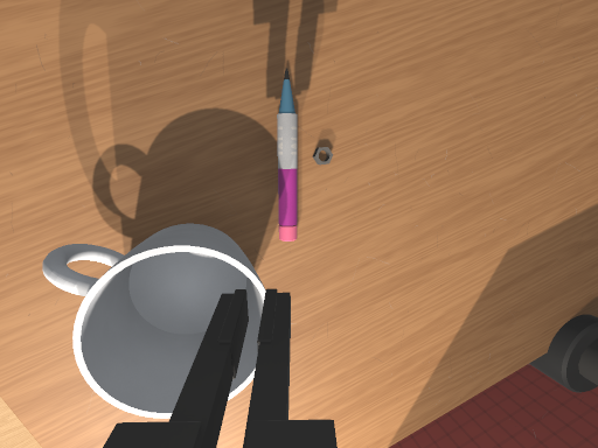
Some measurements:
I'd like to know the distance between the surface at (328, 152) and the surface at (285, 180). 0.041 meters.
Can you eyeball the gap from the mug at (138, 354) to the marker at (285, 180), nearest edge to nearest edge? 0.029 meters.
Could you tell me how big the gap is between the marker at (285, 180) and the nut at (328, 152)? 0.014 meters.
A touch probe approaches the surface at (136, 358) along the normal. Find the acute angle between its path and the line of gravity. 86 deg.
